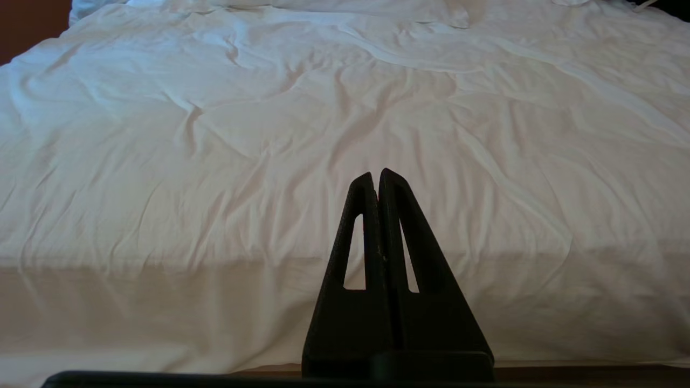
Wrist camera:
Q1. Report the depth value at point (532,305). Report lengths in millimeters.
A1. 416

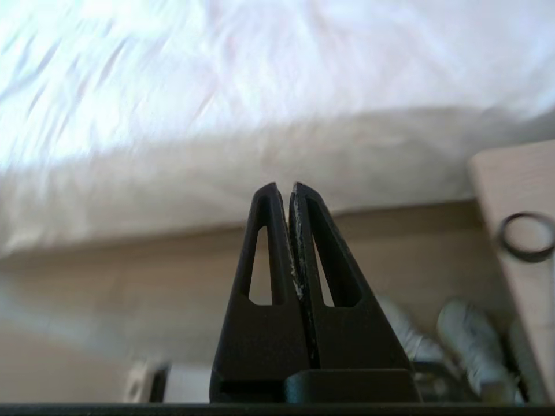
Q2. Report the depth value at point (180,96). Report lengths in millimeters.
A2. 610

